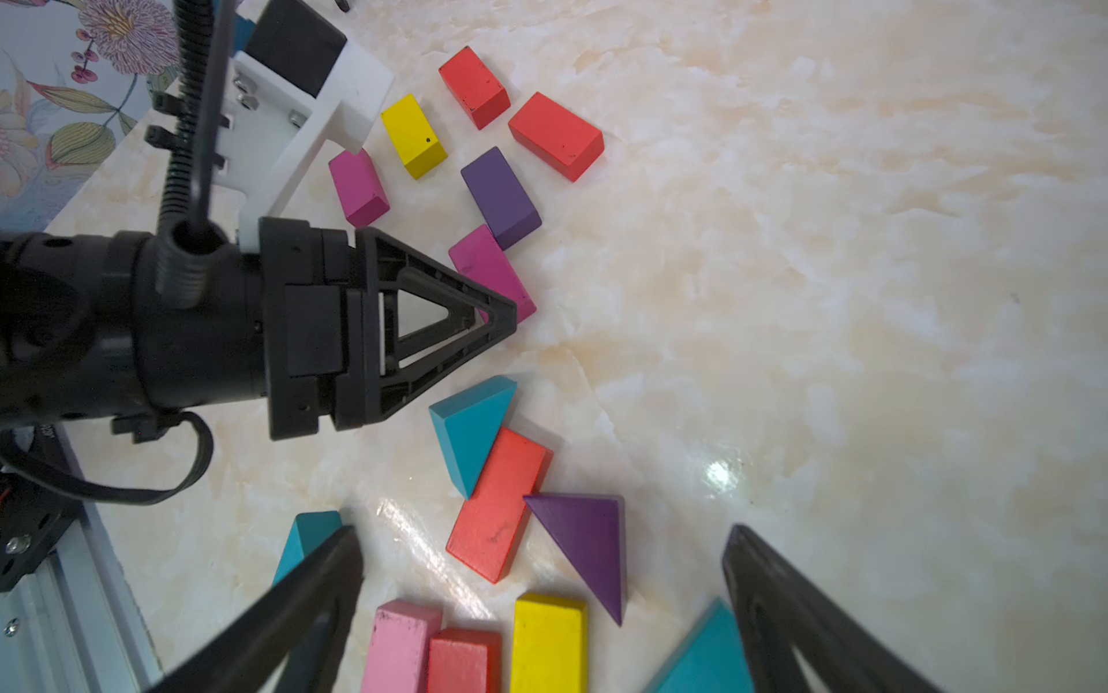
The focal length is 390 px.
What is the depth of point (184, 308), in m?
0.115
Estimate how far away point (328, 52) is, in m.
0.138
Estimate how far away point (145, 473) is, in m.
0.271
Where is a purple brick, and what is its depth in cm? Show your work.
Position in the image: (509, 212)
Opposite edges: (480, 210), (521, 185)
Apparent size = √((521 − 480)² + (210 − 185)²) = 48 px
True size ≈ 2.9 cm
Distance from the camera = focal length × true size ÷ apparent size = 390 × 2.9 ÷ 48 = 23.6 cm
